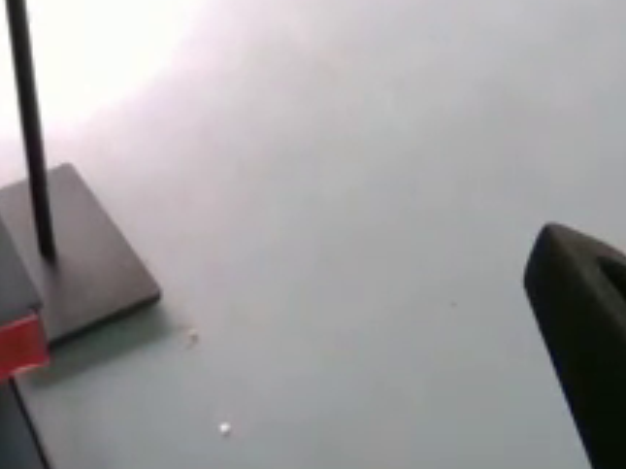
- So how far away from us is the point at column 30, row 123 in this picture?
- About 1.14 m.
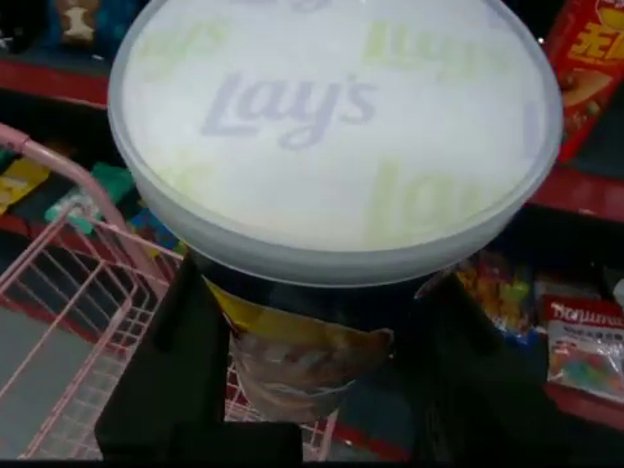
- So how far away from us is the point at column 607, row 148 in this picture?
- About 0.50 m.
